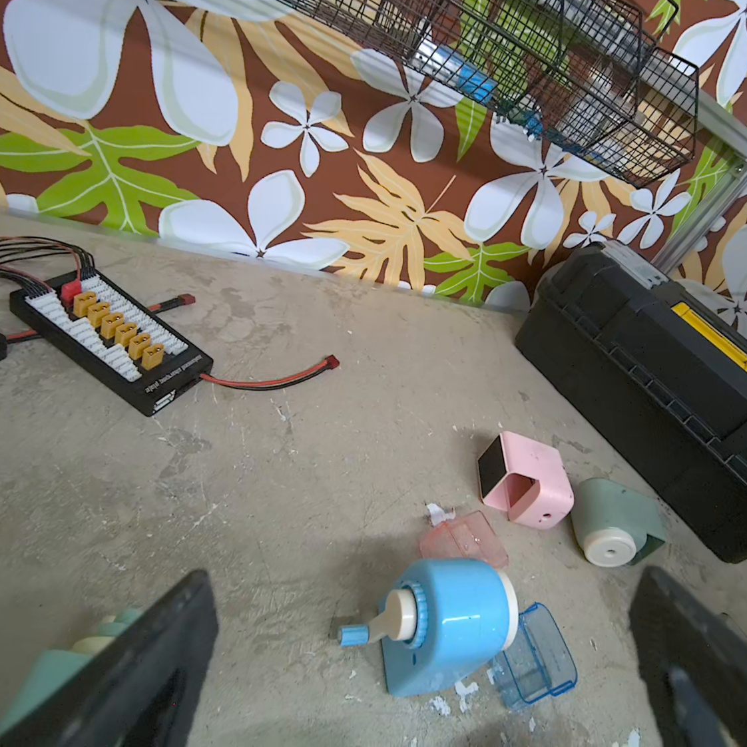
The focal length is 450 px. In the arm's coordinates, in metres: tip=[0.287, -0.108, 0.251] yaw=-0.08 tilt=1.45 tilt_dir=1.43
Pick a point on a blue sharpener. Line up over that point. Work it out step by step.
Blue sharpener: pixel (447, 621)
Where the gripper would land: below the picture
Offset right in the picture ≈ 0.089 m
Offset up in the picture ≈ 0.078 m
Picture right, in the arm's axes = (cos(yaw), sin(yaw)) = (cos(-0.08), sin(-0.08)) = (0.997, -0.080)
Picture up, in the arm's axes = (-sin(yaw), cos(yaw)) = (0.080, 0.997)
Move = offset right × picture right + offset up × picture up = 0.089 × (0.997, -0.080) + 0.078 × (0.080, 0.997) = (0.095, 0.071) m
Target = tip + move = (0.287, -0.108) + (0.095, 0.071) = (0.382, -0.037) m
Distance to move = √(0.095² + 0.071²) = 0.119 m
Already lined up (within 0.02 m)? 0.119 ≥ 0.02, so no
